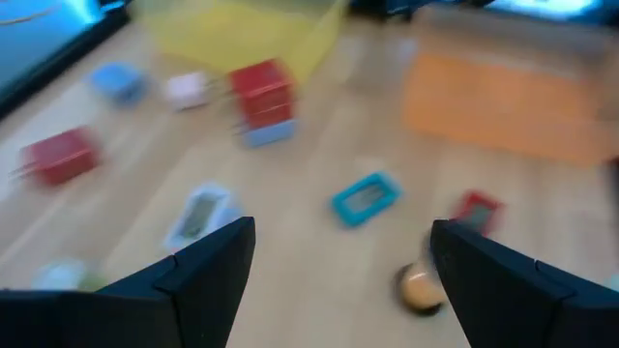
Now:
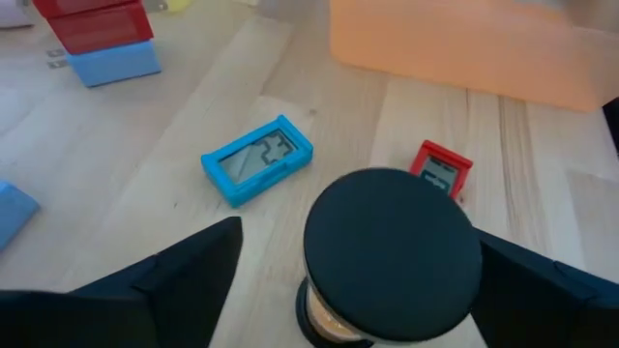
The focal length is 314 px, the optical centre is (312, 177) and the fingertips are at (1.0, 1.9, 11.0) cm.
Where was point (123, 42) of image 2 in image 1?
[277, 122]
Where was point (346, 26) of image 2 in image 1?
[416, 109]
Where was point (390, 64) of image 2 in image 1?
[446, 131]
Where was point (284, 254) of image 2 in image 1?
[382, 258]
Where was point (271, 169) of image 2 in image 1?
[374, 206]
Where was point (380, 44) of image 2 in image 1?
[440, 121]
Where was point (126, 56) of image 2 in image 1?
[276, 129]
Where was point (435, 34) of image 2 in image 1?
[479, 117]
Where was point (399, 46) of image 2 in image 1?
[454, 122]
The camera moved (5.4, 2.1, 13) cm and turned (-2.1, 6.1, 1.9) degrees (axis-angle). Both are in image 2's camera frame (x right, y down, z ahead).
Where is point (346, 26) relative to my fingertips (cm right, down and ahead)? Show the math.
Match in image 1: (416, 109)
Lens distortion: small
Corrected for the turn = (416, 109) rotated by (2.1, -6.1, -1.9) degrees = (378, 96)
Disparity in y = 96 - 26 = 70 px
Pixels from centre = 96 - 177 = -81 px
Depth = (focal length * move down - pixels from centre * move ahead) / disparity = (314 * 2.1 - (-81) * 13) / 70 = (659.4 - (-1053)) / 70 = 1712.4 / 70 = 24.5 cm
Right of the camera = (x - centre x) * depth / focal length = (346 - 312) * 24.5 / 314 = 2.7 cm
Down from the camera = (y - centre y) * depth / focal length = (26 - 177) * 24.5 / 314 = -11.8 cm
From the fingertips = (right, down, depth) - fingertips = (2.7, -11.8, 24.5) - (1.0, 1.9, 11.0) = (1.7, -13.7, 13.5) cm
Is that point where the fingertips would close? no
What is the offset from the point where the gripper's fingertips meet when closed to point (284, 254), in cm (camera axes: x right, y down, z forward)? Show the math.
Match in image 1: (382, 258)
Lens distortion: small
Corrected for the turn = (382, 258) rotated by (2.1, -6.1, -1.9) degrees = (350, 243)
Disparity in x = 350 - 284 = 66 px
Pixels from centre = 350 - 312 = 38 px
Depth = (focal length * move right - pixels from centre * move ahead) / disparity = (314 * 5.4 - 38 * 13) / 66 = (1695.6 - 494) / 66 = 1201.6 / 66 = 18.2 cm
Right of the camera = (x - centre x) * depth / focal length = (284 - 312) * 18.2 / 314 = -1.6 cm
Down from the camera = (y - centre y) * depth / focal length = (254 - 177) * 18.2 / 314 = 4.5 cm
From the fingertips = (right, down, depth) - fingertips = (-1.6, 4.5, 18.2) - (1.0, 1.9, 11.0) = (-2.6, 2.6, 7.2) cm
Is that point where the fingertips would close? no
